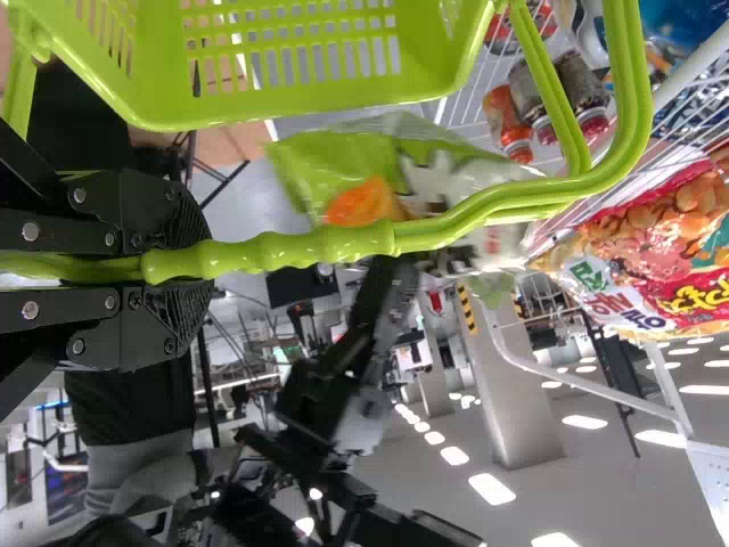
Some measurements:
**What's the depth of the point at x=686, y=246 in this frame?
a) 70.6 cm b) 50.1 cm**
b)

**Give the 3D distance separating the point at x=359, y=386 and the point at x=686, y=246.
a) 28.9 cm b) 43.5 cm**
b)

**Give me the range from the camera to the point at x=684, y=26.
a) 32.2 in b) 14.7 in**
b)

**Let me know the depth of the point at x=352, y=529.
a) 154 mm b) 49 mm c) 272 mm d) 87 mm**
c)

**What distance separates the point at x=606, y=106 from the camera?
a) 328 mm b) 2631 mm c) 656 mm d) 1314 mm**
c)

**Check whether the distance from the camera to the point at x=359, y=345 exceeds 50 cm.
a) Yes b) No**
b)

